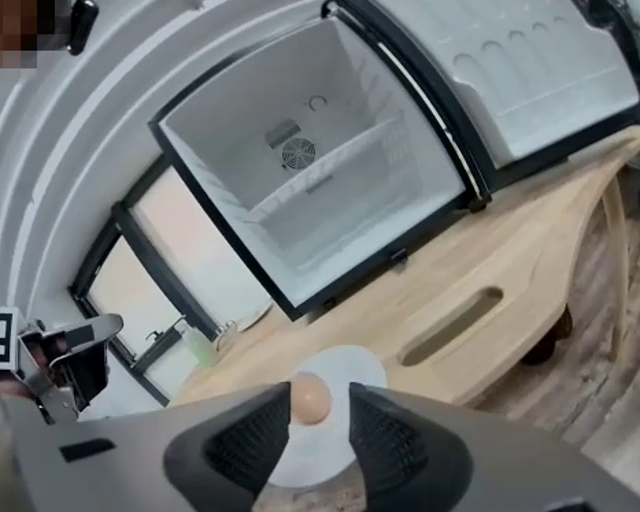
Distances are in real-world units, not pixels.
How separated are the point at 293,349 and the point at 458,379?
0.258m

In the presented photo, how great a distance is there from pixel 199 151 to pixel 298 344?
42.7cm

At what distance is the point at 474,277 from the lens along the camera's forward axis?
20.0 cm

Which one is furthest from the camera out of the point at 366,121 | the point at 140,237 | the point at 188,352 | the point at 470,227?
the point at 188,352

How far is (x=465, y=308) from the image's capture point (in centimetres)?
18.0

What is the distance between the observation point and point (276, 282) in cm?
33.9

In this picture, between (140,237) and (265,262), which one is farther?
(140,237)

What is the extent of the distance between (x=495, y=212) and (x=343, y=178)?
35.4cm

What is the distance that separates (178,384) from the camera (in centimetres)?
122.7

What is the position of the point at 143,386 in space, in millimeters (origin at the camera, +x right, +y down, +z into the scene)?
(-1436, 1008, 1152)

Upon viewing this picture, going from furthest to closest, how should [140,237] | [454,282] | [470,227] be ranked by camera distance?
[140,237] → [470,227] → [454,282]

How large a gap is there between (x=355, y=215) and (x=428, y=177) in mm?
201

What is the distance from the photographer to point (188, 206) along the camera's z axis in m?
1.101

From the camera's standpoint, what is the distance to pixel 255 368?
0.339 m

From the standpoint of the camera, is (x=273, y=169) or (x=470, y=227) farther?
(x=273, y=169)

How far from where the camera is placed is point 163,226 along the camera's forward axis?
111.0 cm

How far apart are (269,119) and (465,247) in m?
0.531

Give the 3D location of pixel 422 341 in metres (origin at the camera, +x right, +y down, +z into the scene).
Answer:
(0.102, 0.083, 0.181)

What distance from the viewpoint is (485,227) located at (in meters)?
0.270

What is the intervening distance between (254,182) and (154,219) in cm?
105.3

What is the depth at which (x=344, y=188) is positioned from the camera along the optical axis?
529mm

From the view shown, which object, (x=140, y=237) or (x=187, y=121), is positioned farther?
(x=140, y=237)

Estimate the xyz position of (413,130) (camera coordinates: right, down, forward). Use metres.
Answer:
(0.175, -0.241, 0.351)
